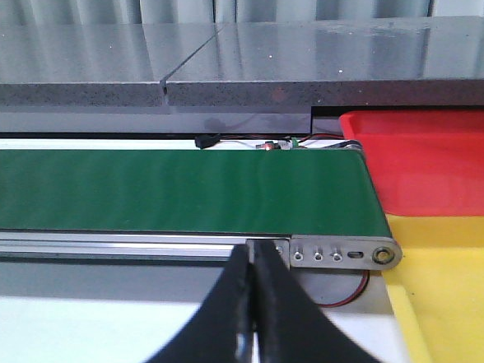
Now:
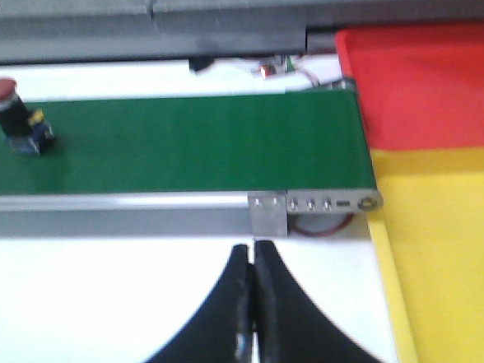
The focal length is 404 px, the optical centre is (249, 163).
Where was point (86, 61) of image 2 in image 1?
[92, 135]
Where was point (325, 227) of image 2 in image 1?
[335, 299]
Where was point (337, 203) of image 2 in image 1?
[349, 255]
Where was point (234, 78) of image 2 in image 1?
hidden
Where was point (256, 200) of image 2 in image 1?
hidden
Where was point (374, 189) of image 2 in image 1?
[391, 239]
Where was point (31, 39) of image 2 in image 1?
[41, 110]
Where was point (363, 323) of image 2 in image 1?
out of view
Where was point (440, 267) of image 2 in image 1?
[478, 346]
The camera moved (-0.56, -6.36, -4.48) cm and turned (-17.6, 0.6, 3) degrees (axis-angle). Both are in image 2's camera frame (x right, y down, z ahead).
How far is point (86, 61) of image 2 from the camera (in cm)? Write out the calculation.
Match in image 1: (92, 135)
Lens distortion: small
Corrected for the turn = (92, 135) rotated by (17.6, -0.6, -3) degrees = (71, 12)
Shift in y = 12 - 61 = -49 px
Pixels from centre = 12 - 163 = -151 px
Depth = (focal length · move down - pixels from centre · move ahead) / shift = (404 · (-6.36) - (-151) · (-4.48)) / (-49) = (-2569.44 - 676.48) / (-49) = -3245.92 / (-49) = 66.2 cm
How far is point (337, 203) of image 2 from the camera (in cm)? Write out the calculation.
Match in image 1: (349, 255)
Lens distortion: small
Corrected for the turn = (349, 255) rotated by (17.6, -0.6, -3) degrees = (344, 124)
Shift in y = 124 - 203 = -79 px
Pixels from centre = 124 - 163 = -39 px
Depth = (focal length · move down - pixels from centre · move ahead) / shift = (404 · (-6.36) - (-39) · (-4.48)) / (-79) = (-2569.44 - 174.72) / (-79) = -2744.16 / (-79) = 34.7 cm
